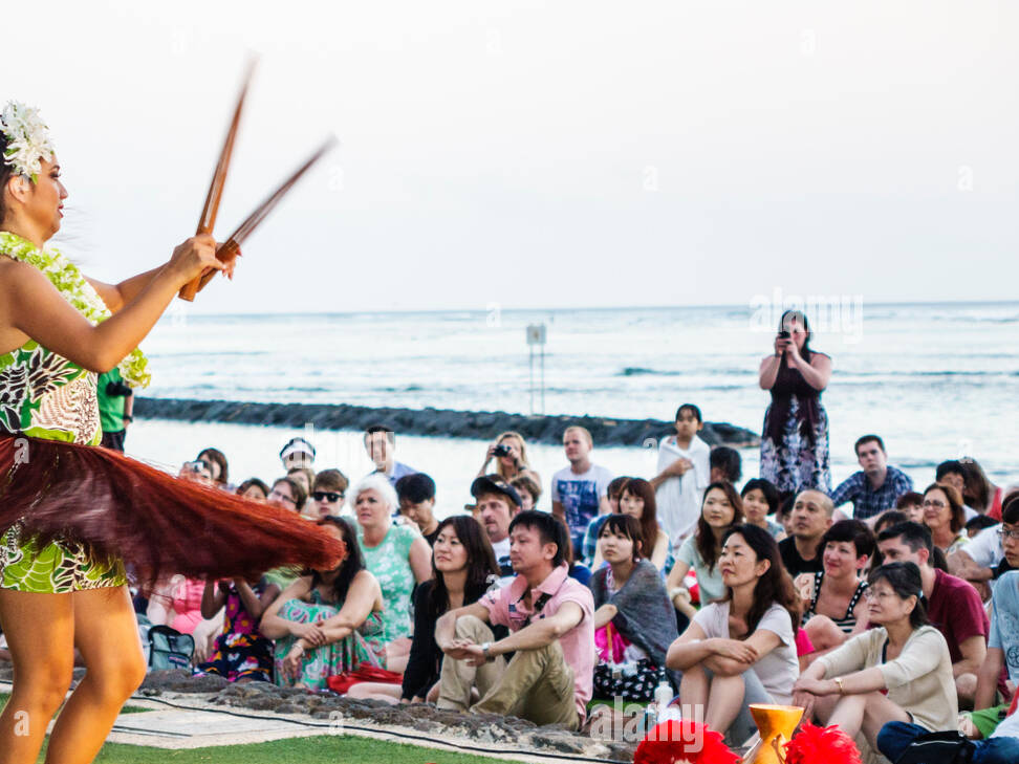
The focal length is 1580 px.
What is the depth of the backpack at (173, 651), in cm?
832.8
